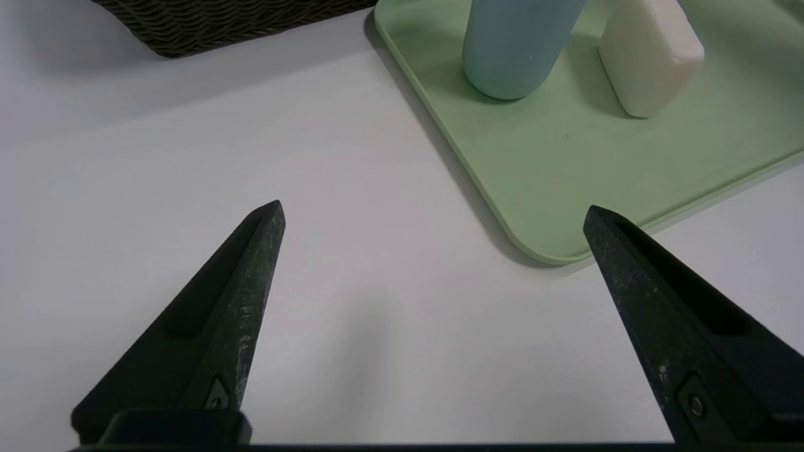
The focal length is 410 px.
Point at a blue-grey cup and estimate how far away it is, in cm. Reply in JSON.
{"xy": [517, 29], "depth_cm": 24.6}
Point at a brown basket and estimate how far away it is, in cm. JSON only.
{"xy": [183, 27], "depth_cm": 28.2}
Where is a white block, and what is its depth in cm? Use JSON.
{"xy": [651, 49], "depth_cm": 27.0}
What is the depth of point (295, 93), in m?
0.30
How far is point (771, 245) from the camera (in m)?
0.26
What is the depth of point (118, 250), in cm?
23.6
